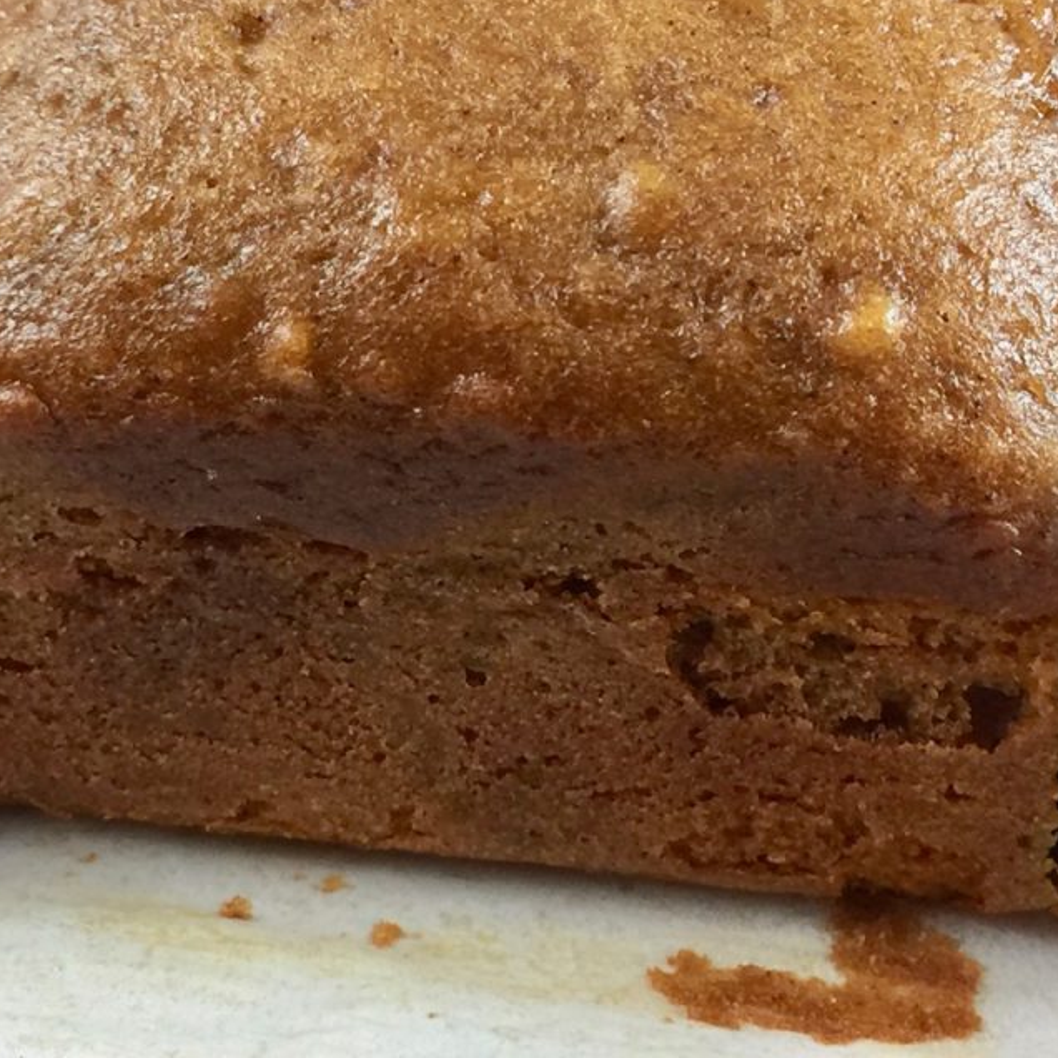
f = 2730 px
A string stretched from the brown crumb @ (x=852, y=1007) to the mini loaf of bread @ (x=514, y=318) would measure 38 millimeters.
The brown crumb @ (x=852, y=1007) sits 128 millimeters from the camera.
